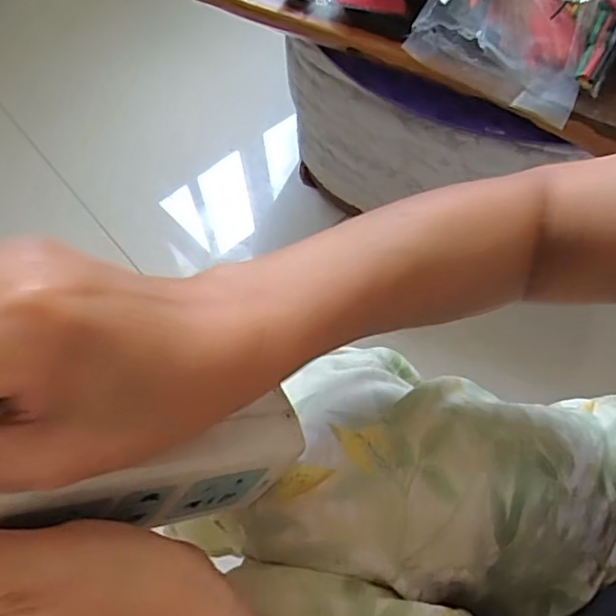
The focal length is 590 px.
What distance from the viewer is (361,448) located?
28.9cm

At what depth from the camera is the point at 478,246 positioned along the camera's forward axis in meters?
0.278

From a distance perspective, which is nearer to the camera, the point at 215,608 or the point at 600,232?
the point at 215,608

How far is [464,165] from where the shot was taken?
0.626 meters

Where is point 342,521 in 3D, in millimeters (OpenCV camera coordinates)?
(16, 98, 282)

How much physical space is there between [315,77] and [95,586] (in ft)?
1.979

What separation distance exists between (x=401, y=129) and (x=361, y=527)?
460 mm

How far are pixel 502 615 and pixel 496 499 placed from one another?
0.148 metres

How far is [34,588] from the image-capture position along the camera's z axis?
177 millimetres

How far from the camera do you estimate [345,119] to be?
0.678m

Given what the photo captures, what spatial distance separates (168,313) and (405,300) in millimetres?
119

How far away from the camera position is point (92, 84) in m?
1.687

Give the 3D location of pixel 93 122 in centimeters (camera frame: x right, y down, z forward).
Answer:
(-65.4, -57.2, 179.8)

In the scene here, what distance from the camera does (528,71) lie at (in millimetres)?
518

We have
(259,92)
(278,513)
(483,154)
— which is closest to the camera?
(278,513)

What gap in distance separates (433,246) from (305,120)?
559mm

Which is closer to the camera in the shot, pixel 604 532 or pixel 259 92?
pixel 604 532

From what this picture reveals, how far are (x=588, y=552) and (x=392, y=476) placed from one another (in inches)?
6.72

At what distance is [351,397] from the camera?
322 millimetres

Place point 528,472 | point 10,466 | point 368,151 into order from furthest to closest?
1. point 368,151
2. point 528,472
3. point 10,466

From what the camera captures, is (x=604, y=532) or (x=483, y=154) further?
(x=483, y=154)

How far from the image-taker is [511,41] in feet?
1.719

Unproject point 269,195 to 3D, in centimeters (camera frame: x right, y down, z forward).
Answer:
(-16.3, -48.8, 252.0)
